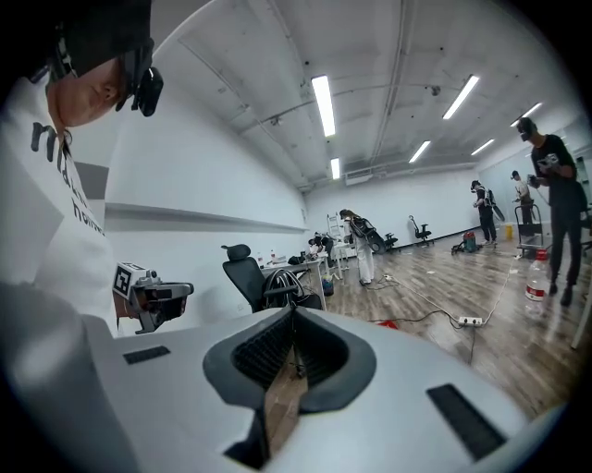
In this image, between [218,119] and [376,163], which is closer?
[218,119]

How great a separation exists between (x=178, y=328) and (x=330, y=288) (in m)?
2.172

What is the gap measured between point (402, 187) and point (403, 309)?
4894 millimetres

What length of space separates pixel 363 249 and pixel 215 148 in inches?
113.02

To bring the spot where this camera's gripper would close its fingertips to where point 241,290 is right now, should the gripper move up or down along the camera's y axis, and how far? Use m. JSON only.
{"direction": "down", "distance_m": 0.350}

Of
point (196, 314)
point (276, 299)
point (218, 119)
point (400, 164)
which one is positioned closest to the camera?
point (276, 299)

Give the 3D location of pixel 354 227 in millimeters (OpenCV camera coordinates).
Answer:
(1120, -217, 2470)

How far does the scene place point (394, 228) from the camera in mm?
4451

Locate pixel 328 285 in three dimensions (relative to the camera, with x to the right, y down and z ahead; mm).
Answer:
(596, 805, 2313)

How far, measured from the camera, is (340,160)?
13.036 feet

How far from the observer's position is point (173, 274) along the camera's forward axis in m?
0.945

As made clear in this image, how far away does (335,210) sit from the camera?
525.2 centimetres

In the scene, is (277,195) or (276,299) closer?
(276,299)

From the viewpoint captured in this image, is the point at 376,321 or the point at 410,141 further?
the point at 410,141

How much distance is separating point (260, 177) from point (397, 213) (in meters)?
4.789

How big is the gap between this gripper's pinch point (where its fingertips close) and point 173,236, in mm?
1391

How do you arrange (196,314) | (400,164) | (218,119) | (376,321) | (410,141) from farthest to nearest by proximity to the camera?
(400,164), (410,141), (218,119), (376,321), (196,314)

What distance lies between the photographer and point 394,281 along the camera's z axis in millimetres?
2127

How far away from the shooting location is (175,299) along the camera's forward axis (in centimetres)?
23.8

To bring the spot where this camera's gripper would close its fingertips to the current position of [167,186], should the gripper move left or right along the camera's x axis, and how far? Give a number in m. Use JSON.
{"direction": "left", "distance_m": 1.059}

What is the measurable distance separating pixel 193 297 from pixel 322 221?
4.982 m

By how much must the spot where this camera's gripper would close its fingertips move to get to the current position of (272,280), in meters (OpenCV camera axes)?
(-0.161, 0.263, 0.941)

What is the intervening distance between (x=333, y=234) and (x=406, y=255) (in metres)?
2.624

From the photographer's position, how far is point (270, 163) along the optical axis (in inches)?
123.31

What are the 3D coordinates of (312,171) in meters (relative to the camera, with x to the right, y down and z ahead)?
(0.587, -2.238, 4.305)

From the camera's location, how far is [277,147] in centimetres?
273.9

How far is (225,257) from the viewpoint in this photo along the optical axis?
61.34 inches
